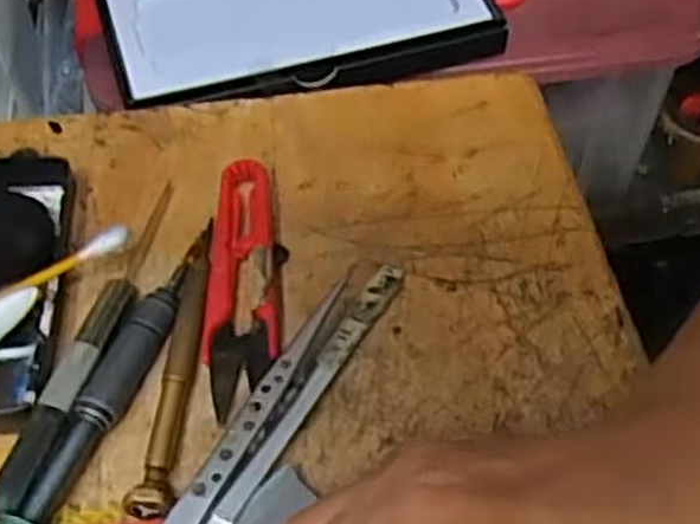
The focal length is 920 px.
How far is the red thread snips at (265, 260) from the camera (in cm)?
31.2
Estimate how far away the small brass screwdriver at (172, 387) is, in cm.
29.2
